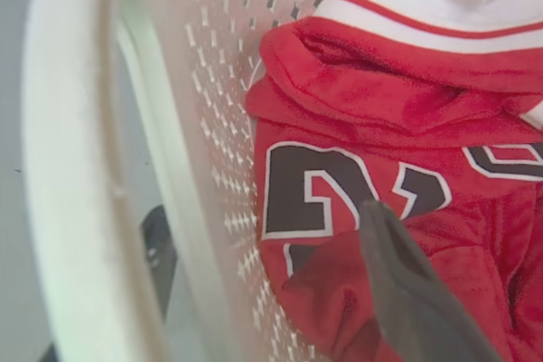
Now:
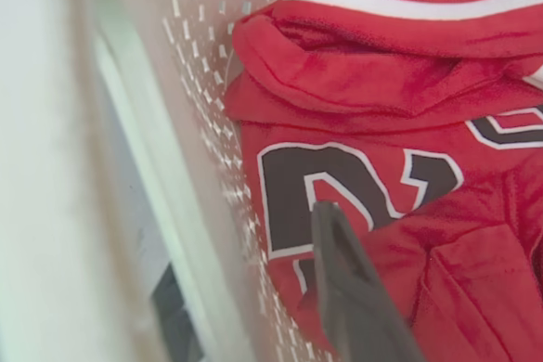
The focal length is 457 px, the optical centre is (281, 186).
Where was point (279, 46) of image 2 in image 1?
moved
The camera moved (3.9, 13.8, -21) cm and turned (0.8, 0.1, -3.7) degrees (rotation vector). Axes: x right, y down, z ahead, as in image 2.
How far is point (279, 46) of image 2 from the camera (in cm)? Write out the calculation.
In image 1: it moved, so can't triangulate
Depth ≈ 21.0 cm
